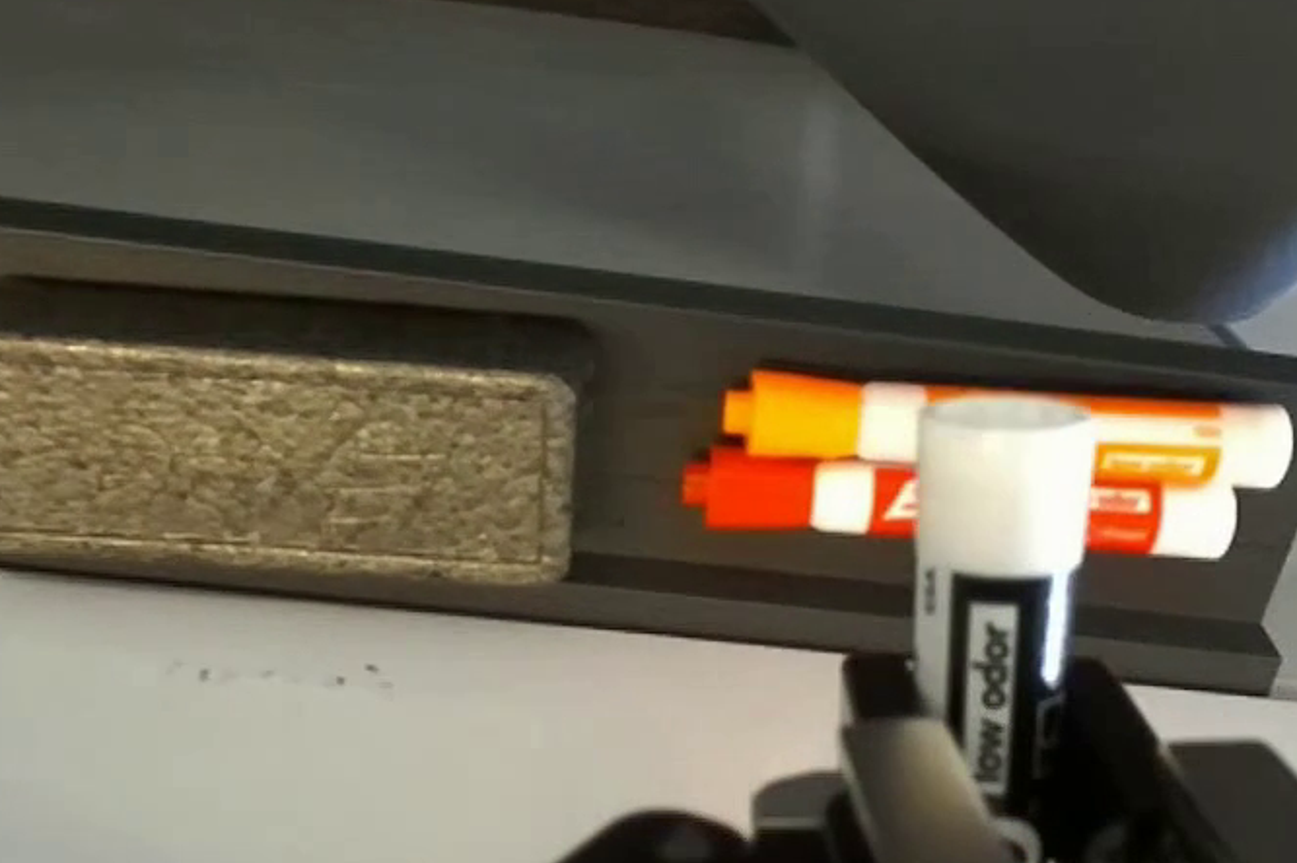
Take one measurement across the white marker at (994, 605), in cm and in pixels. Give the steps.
Real size ≈ 1.6 cm
Endpoints: (916, 604), (1070, 607)
Apparent size = √((1070 - 916)² + (607 - 604)²) = 154 px
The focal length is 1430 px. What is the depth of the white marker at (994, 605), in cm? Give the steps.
Distance = focal length × real size / apparent size = 1430 × 1.6 / 154 = 14.9 cm
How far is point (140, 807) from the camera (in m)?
0.253
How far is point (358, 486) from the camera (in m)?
0.292
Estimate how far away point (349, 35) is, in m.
0.956
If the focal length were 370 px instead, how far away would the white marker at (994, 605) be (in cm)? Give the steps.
Distance = focal length × real size / apparent size = 370 × 1.6 / 154 = 3.8 cm
